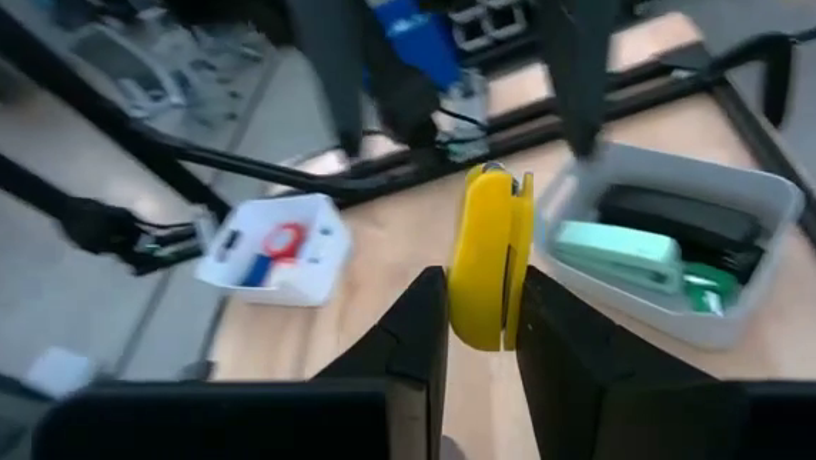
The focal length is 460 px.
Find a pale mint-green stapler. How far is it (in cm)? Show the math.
Position in the image: (619, 253)
Edge pixels: (556, 243), (680, 267)
Size in the image = √((680 - 556)² + (267 - 243)²) = 126 px
True size ≈ 11.5 cm
Depth = focal length · true size / size in the image = 460 · 11.5 / 126 = 42.0 cm
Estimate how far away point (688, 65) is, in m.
0.569
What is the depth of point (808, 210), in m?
0.404
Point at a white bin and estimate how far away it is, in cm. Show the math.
Position in the image: (759, 193)
Edge pixels: (549, 185), (773, 275)
Size in the image = √((773 - 549)² + (275 - 185)²) = 241 px
True size ≈ 19.9 cm
Depth = focal length · true size / size in the image = 460 · 19.9 / 241 = 38.0 cm
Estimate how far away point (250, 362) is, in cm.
61.3
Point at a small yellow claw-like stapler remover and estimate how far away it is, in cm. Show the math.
Position in the image: (485, 275)
Edge pixels: (474, 347), (503, 169)
Size in the image = √((503 - 474)² + (347 - 169)²) = 180 px
True size ≈ 3.6 cm
Depth = focal length · true size / size in the image = 460 · 3.6 / 180 = 9.2 cm
